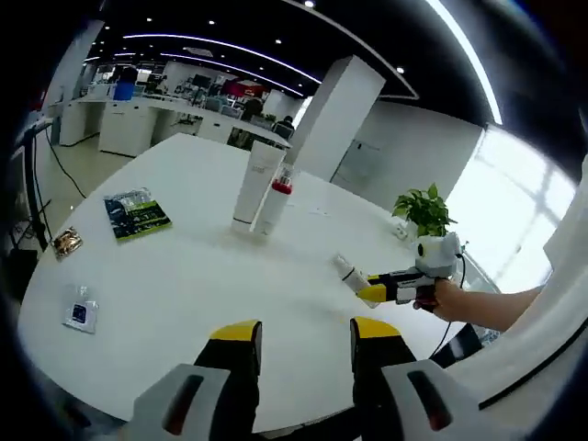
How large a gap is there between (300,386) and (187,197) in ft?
1.42

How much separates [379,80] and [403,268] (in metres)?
3.06

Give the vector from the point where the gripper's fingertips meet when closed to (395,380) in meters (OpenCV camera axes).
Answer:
(0.035, 0.002, -0.077)

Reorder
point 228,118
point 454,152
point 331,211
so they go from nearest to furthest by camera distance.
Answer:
1. point 331,211
2. point 454,152
3. point 228,118

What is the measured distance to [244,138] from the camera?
2.98m

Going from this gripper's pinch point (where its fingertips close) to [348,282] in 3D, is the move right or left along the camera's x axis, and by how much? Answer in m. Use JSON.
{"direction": "right", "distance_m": 0.078}

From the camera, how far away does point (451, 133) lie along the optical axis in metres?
1.90

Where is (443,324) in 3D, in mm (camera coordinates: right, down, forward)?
(460, 302, 458)

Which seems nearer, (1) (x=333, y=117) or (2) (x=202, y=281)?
(2) (x=202, y=281)

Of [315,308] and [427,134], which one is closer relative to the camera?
[315,308]

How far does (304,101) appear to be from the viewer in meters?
5.00

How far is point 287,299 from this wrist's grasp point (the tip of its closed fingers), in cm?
18.9

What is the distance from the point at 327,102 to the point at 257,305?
9.292ft

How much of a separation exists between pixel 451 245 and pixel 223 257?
0.38 m

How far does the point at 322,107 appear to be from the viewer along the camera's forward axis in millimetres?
2332

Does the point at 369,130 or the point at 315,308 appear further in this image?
the point at 369,130

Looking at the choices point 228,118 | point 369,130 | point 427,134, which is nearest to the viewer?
point 427,134

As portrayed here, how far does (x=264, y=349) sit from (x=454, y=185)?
272.7 cm

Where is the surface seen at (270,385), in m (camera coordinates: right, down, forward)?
(-0.037, 0.177, 0.172)

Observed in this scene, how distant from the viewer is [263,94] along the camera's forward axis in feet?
15.84

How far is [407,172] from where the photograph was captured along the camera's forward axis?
2528 mm

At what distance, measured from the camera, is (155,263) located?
0.22 m

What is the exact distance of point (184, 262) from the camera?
0.26 metres

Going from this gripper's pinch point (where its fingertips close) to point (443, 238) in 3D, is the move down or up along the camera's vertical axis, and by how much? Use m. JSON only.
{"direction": "up", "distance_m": 0.041}

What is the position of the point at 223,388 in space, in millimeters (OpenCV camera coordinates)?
(-28, 55, 47)

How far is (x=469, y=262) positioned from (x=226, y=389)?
7.975 ft

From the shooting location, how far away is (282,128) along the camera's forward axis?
12.293ft
